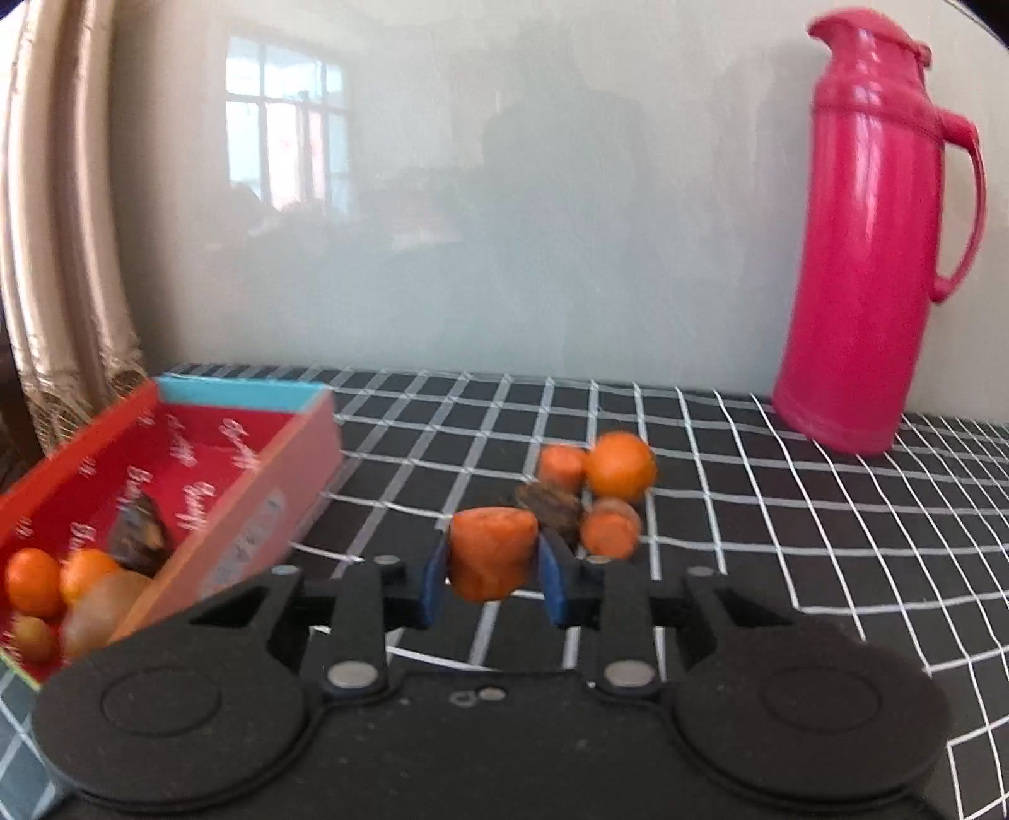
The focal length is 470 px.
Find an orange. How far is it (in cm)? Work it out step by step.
Pixel: (622, 468)
Edge pixels: (587, 460), (657, 472)
Size in the image = sqrt((657 - 587)^2 + (472 - 460)^2) = 71 px
Actual size: about 4.1 cm
Distance = focal length * actual size / size in the image = 470 * 4.1 / 71 = 27.1 cm
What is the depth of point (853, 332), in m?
0.284
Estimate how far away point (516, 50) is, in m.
0.323
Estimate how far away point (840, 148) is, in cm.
23.7
